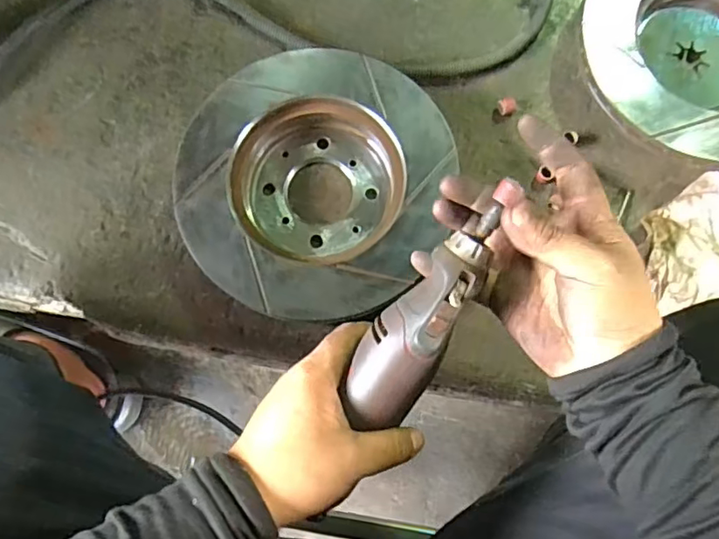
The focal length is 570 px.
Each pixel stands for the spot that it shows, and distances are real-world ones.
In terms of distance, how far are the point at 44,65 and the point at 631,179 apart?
607 mm

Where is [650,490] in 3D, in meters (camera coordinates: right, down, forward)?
(0.139, 0.106, 0.269)

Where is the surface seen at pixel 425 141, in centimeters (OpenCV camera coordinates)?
(6.1, -11.7, 51.9)

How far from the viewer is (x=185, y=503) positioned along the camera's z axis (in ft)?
0.916

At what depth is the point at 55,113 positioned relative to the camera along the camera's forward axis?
577 millimetres

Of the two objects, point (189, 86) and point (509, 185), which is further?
point (189, 86)

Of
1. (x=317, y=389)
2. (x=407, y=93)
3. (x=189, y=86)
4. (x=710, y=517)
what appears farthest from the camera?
(x=189, y=86)

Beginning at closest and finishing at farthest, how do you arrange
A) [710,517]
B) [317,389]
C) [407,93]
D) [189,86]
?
1. [710,517]
2. [317,389]
3. [407,93]
4. [189,86]

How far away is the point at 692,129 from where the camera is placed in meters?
0.514

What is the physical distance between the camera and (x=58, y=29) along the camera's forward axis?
59.3 centimetres

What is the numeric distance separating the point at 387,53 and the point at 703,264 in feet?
1.206

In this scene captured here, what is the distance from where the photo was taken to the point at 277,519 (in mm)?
284

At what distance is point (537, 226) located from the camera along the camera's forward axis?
28.2 cm

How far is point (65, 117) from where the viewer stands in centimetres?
57.5

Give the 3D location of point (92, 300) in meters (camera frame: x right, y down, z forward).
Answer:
(-0.253, 0.029, 0.539)

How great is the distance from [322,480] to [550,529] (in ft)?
0.495

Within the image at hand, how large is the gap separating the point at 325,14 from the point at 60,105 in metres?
0.288

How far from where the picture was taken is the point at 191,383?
0.752 metres

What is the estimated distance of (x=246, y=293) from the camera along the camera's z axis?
1.624 feet

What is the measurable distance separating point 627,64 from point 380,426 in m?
0.439

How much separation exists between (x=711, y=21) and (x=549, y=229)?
1.514 ft

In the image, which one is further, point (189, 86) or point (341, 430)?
point (189, 86)

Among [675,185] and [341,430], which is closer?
[341,430]
